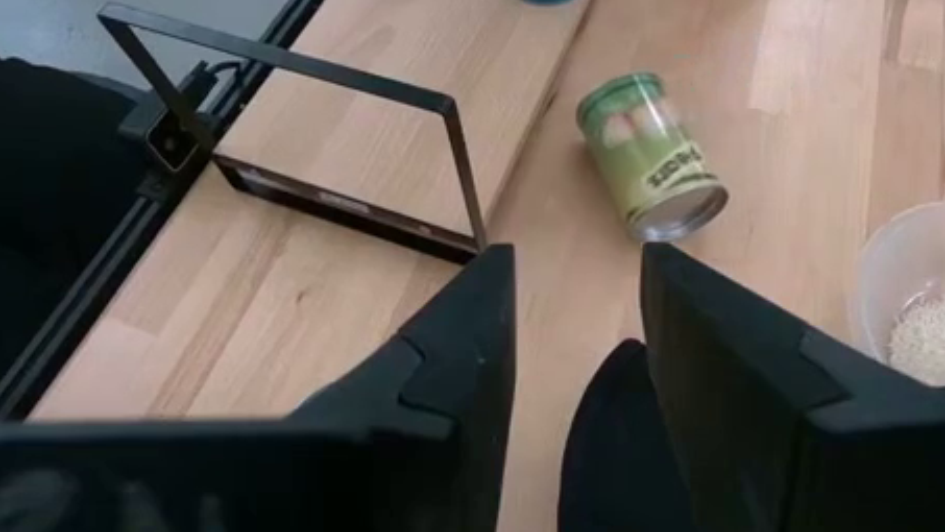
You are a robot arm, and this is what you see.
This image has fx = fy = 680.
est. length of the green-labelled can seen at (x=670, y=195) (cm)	11.2
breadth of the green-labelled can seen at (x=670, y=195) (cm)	6.1
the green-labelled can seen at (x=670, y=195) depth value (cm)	41.3
